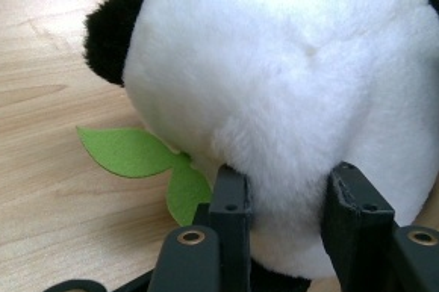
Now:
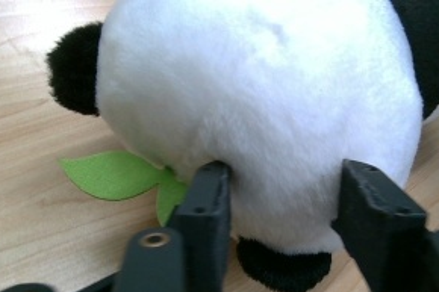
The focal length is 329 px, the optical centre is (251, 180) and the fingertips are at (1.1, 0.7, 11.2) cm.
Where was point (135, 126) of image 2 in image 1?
[155, 113]
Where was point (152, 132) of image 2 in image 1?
[170, 123]
